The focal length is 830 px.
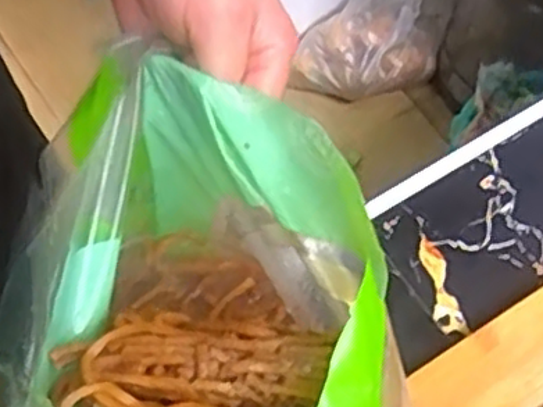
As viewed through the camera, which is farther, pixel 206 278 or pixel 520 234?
pixel 520 234

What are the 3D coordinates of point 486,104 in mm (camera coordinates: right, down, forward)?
(308, -140, 1184)

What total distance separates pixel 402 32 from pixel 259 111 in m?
1.073

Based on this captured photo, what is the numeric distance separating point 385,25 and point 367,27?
0.033 m

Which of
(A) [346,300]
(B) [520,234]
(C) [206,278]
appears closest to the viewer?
(A) [346,300]

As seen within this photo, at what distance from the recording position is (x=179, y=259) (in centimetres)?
49.7

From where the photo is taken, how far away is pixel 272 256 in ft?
1.368

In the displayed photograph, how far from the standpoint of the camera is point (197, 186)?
437 millimetres

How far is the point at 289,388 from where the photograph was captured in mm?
353

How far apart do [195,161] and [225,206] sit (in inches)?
1.16

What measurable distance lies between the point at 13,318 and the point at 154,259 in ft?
0.540

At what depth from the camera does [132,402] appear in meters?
0.358

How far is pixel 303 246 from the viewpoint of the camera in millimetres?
378

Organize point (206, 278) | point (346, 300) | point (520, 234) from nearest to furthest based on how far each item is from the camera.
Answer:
point (346, 300), point (206, 278), point (520, 234)

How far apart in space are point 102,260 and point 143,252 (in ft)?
0.312

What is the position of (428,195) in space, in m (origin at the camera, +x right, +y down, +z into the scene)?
(0.122, -0.006, 0.639)

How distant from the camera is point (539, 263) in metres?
0.607

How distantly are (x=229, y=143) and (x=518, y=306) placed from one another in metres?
0.280

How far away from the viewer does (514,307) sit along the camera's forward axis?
56.0 cm

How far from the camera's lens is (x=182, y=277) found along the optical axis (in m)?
0.494

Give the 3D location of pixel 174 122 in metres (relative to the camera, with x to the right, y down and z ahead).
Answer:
(-0.046, -0.038, 0.407)
